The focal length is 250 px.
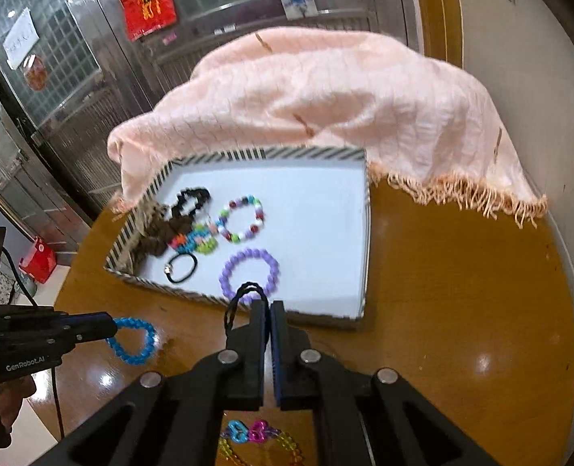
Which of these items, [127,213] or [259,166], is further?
[127,213]

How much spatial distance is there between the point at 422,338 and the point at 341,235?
14.3 cm

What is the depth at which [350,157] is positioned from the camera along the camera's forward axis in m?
0.323

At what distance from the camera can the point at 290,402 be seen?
64mm

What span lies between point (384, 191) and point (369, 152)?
74mm

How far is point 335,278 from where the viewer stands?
247 millimetres

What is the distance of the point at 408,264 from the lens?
24.1cm

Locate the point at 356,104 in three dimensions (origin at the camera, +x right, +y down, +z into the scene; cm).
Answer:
(9.7, -17.5, 29.5)

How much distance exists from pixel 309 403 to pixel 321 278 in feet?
0.613

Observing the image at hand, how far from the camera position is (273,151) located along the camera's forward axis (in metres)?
0.346

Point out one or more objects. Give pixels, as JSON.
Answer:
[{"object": "colourful chain", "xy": [261, 452]}, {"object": "blue bracelet", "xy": [132, 340]}]

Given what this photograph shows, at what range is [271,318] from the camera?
0.111 m

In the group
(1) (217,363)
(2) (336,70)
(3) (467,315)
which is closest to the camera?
(1) (217,363)

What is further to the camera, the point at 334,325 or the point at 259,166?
the point at 259,166

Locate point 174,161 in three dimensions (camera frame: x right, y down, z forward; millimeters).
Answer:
(-197, -129, 396)

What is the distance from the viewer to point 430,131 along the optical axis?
0.254 metres

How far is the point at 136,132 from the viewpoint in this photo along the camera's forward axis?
15.81 inches

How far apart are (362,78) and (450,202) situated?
0.659 ft
